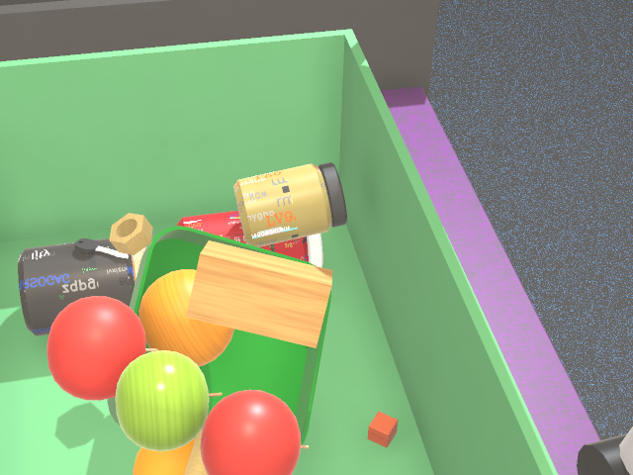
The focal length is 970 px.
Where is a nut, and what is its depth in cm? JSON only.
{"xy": [131, 234], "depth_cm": 84.3}
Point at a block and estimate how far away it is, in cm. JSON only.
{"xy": [382, 429], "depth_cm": 85.7}
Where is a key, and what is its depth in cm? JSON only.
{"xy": [95, 246], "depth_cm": 92.2}
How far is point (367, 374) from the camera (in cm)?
92.9
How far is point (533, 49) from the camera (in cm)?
263.0
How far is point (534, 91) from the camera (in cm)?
247.9
